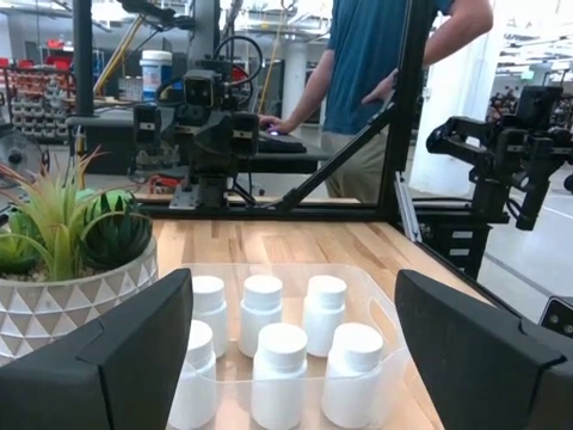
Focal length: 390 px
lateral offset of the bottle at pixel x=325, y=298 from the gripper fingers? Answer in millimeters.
Maybe 51 mm to the right.
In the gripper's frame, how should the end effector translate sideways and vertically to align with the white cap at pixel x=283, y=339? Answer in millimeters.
It's 6 mm to the right and 133 mm down.
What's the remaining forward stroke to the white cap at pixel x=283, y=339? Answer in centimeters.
Around 15 cm to go.
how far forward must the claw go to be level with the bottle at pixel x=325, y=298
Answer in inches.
About 9 in, forward only.
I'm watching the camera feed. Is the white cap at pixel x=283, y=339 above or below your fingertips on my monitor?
In the image, the white cap at pixel x=283, y=339 is below the fingertips.
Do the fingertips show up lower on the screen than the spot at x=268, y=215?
Yes.
